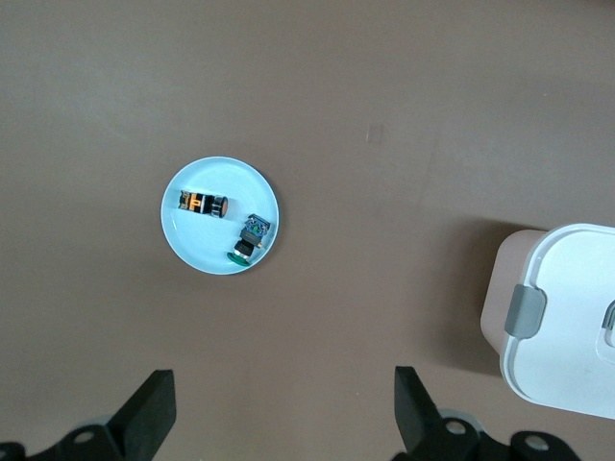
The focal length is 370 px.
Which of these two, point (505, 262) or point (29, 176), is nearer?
point (505, 262)

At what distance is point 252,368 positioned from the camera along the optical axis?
63.4cm

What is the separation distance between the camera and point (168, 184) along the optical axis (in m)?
0.579

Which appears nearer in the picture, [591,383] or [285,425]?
[591,383]

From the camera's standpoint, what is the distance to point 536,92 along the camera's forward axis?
564mm

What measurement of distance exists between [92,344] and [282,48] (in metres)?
0.581

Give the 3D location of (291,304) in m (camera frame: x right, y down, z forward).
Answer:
(-0.031, 0.116, 0.617)

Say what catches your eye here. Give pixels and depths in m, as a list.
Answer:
- orange switch [203,203]: 0.563 m
- white lidded box [567,317]: 0.449 m
- light blue plate [207,248]: 0.606 m

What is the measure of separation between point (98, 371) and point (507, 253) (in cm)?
69.8

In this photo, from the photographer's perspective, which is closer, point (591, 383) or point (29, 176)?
point (591, 383)

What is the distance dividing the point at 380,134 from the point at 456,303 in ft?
0.987

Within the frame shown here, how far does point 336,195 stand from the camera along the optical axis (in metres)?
0.592

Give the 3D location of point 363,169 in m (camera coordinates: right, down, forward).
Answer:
(0.083, -0.102, 0.585)

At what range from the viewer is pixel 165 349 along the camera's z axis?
63.3 cm

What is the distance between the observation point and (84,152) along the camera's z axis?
590mm

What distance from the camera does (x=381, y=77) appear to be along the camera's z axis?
566 millimetres

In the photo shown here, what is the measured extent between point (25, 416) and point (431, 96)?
87.7 cm

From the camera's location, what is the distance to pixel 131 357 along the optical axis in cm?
63.6
